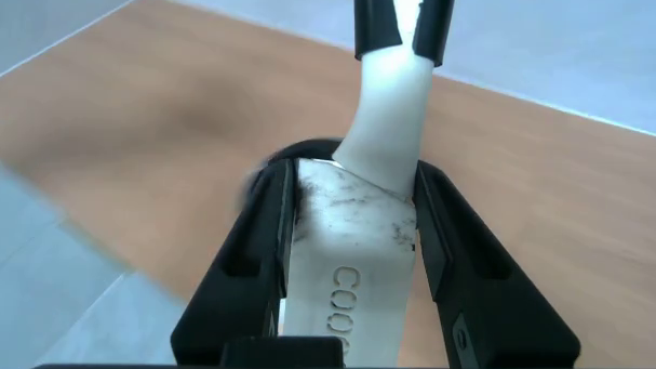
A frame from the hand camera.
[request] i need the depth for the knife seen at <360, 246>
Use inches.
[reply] I'd estimate 4.9in.
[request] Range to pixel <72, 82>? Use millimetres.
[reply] About 829mm.
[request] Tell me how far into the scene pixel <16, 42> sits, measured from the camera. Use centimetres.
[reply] Close to 80.1cm.
